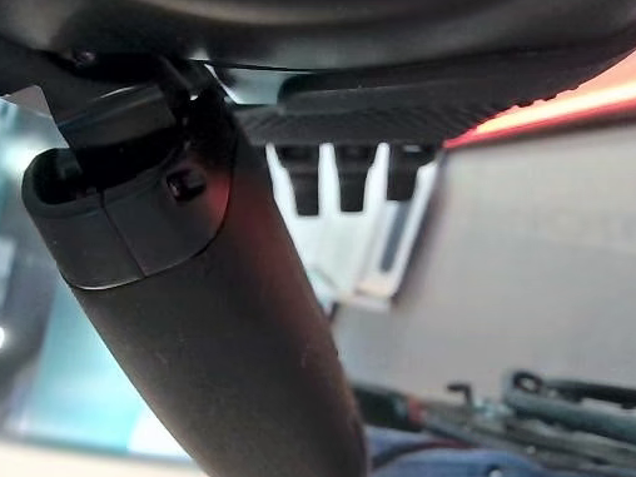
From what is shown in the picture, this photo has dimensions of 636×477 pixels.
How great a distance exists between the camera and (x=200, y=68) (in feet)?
0.197

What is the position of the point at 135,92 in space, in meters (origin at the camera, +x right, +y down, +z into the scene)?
(-0.027, -0.021, 0.055)

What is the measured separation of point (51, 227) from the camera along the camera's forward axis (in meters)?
0.055

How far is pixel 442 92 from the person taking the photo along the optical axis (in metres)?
0.059

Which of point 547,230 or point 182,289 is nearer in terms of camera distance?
point 182,289

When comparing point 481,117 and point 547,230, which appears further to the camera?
point 547,230

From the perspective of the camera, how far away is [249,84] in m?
0.063

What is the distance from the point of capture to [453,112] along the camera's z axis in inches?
2.56

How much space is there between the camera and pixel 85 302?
6.1 cm

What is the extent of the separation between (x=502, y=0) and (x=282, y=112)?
0.038 metres

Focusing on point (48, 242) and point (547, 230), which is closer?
point (48, 242)

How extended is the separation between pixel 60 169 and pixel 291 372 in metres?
0.053

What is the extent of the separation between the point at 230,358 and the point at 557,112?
3.501ft

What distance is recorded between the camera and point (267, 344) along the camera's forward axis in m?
0.067

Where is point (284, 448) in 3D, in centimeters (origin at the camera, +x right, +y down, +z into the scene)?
(-0.7, 4.3, 7.4)

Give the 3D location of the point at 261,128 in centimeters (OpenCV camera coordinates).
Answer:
(-1.2, -2.3, 7.8)

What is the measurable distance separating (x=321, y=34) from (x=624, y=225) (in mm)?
903

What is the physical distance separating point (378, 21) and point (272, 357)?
55 millimetres

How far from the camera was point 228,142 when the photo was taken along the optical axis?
6.2 cm

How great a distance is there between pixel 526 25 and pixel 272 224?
0.046 m

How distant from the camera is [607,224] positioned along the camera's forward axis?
0.768 metres
